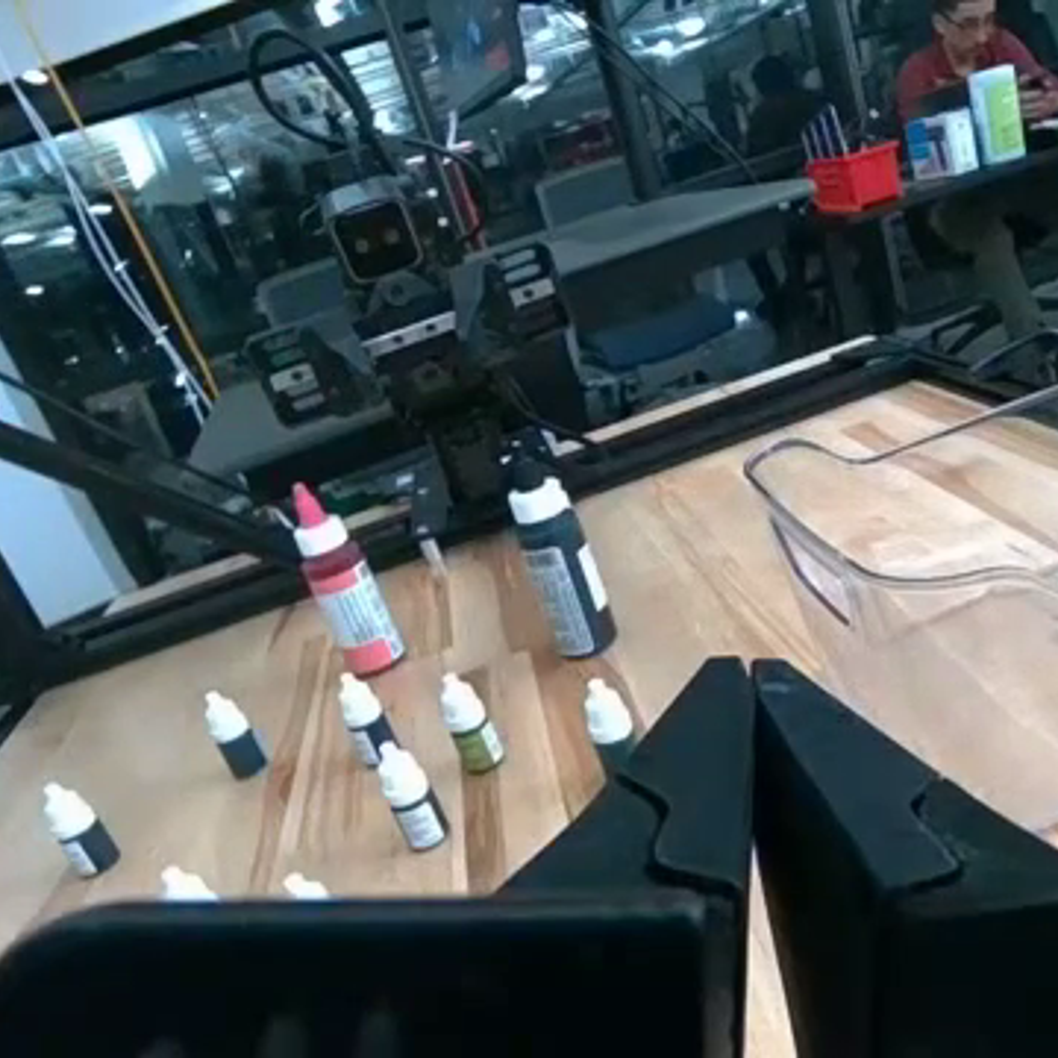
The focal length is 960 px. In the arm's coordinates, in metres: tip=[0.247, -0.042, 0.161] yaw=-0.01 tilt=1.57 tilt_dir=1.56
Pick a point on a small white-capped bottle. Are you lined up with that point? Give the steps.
Small white-capped bottle: at (404, 780)
Spot straight below the gripper: below the image
Gap right in the image ~ -0.165 m
Gap up in the image ~ 0.233 m
Image right, in the arm's axes = (cos(yaw), sin(yaw)) = (cos(-0.01), sin(-0.01)) = (1.000, -0.010)
Image up, in the arm's axes = (-sin(yaw), cos(yaw)) = (0.010, 1.000)
Move = gap right * image right + gap up * image up = -0.165 * (1.000, -0.010) + 0.233 * (0.010, 1.000) = (-0.163, 0.235) m
Goal = tip + move = (0.247, -0.042) + (-0.163, 0.235) = (0.084, 0.193) m
Distance to move = sqrt((-0.163)**2 + 0.235**2) = 0.286 m
Lined up (within 0.02 m)? 0.286 >= 0.02, so no
